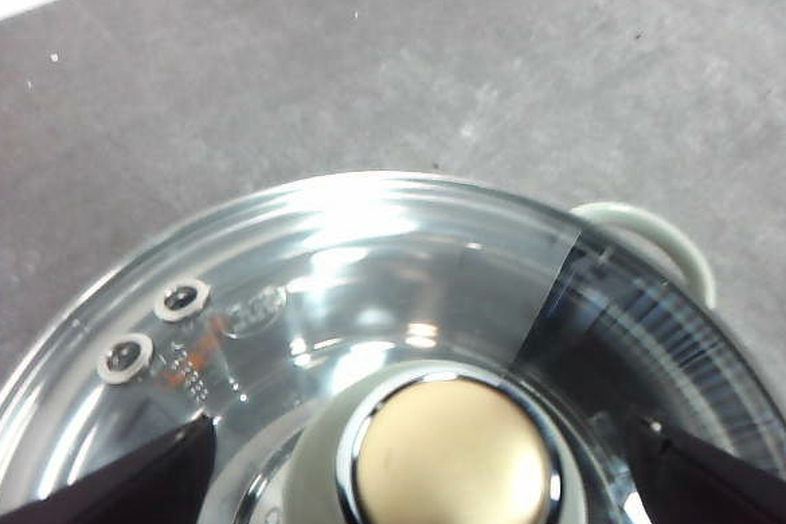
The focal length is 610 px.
Operator: Would the lid seen at 384,266 remain out ahead of the end effector after it moves 20 cm forward? Answer yes or no.
Robot: No.
Operator: How much must you move, and which ways, to put your fingers on the knob seen at 449,476 in cm? Leave out the unit. Positive means right and up and forward.
Robot: (0.6, -0.2, -1.3)
Operator: side-to-side offset of the lid seen at 384,266 from fingertips
[cm] Leave out the unit. Count right as positive.
Robot: -1.3
